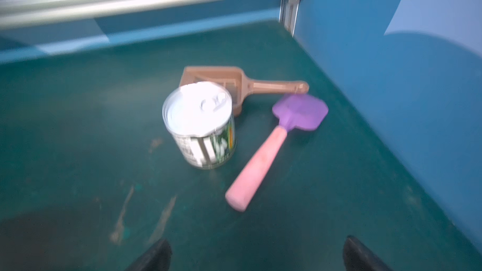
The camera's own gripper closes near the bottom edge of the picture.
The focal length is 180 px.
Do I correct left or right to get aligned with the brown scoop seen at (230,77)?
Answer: Left.
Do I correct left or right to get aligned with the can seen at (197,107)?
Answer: Left.
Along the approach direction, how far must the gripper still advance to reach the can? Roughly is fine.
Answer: 139 mm.
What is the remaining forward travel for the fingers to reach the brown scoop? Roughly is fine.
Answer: 259 mm.
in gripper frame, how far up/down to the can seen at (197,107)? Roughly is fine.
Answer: Up: 39 mm.
